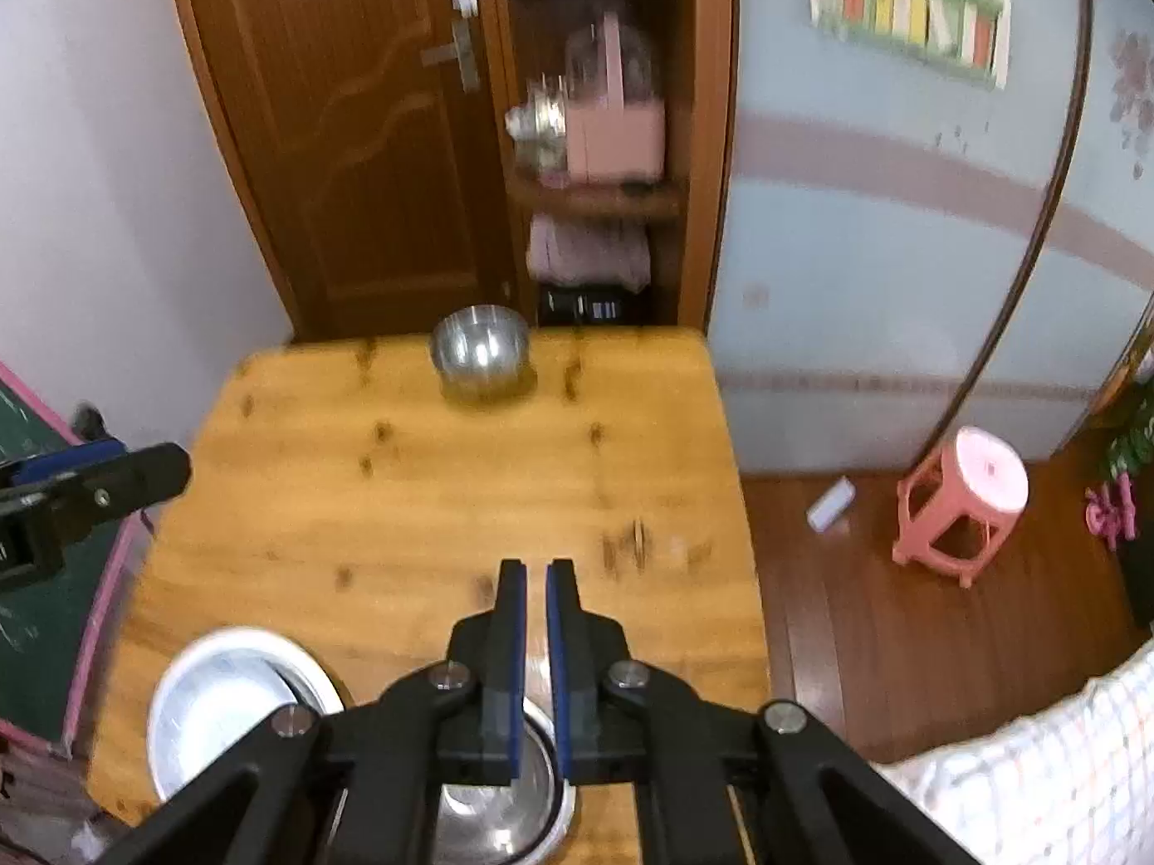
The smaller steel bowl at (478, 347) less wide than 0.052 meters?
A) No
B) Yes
A)

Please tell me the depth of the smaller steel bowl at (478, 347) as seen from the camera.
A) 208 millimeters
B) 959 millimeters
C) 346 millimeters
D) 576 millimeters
D)

